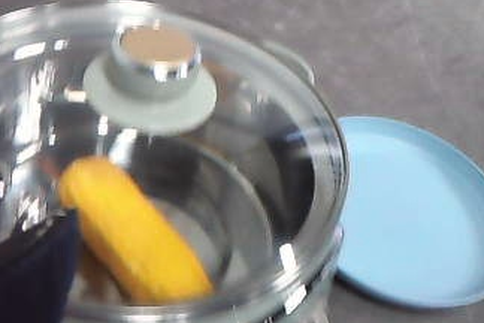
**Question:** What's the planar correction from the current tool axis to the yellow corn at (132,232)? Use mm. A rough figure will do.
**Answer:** left 101 millimetres; down 138 millimetres

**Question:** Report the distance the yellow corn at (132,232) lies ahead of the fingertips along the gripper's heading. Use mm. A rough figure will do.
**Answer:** 226 millimetres

